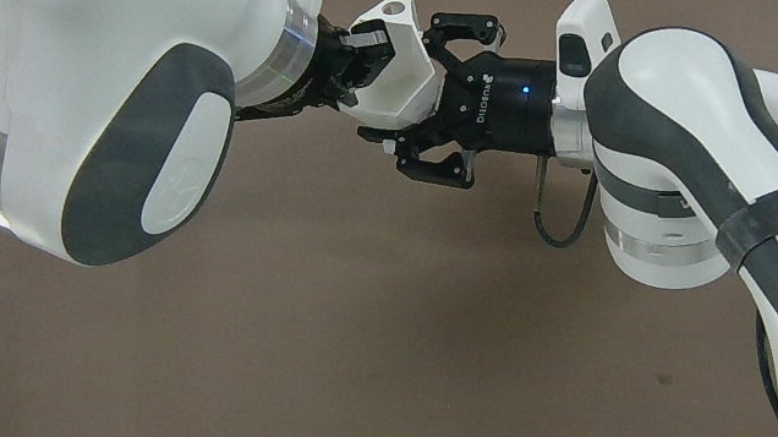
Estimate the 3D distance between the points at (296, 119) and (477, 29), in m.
0.269
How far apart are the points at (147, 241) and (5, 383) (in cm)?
58.3
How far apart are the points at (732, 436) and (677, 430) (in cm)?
5.5
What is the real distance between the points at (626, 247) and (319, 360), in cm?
42.0
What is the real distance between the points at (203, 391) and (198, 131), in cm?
54.6
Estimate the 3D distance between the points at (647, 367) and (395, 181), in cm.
31.7
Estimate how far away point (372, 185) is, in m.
0.850
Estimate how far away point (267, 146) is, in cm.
85.2
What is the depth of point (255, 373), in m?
0.839
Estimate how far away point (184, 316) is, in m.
0.840
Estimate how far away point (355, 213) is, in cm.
84.9
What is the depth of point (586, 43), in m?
0.585
